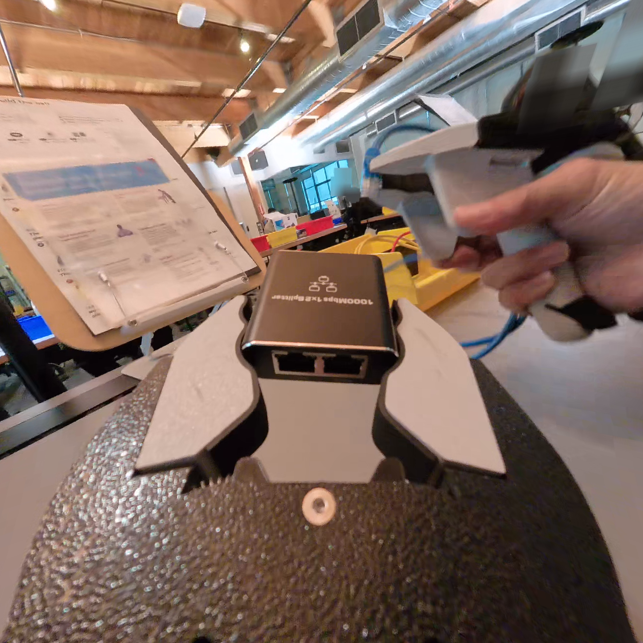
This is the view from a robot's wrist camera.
The distance from the camera to the black switch box near (x=320, y=306) is 10 cm.
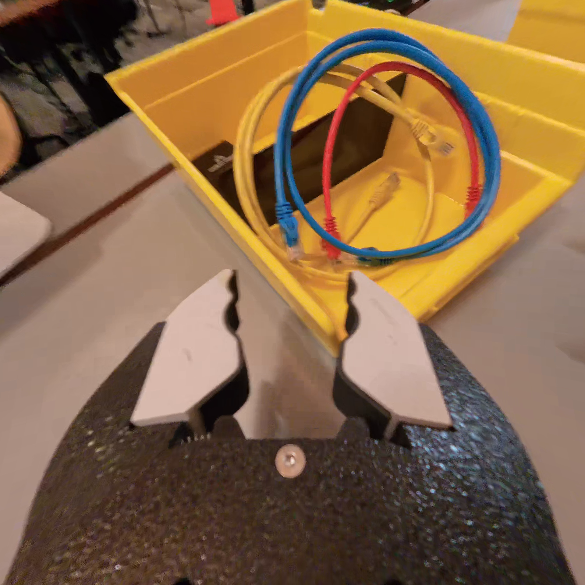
The distance from the camera to point (x=461, y=34) is 17 cm.
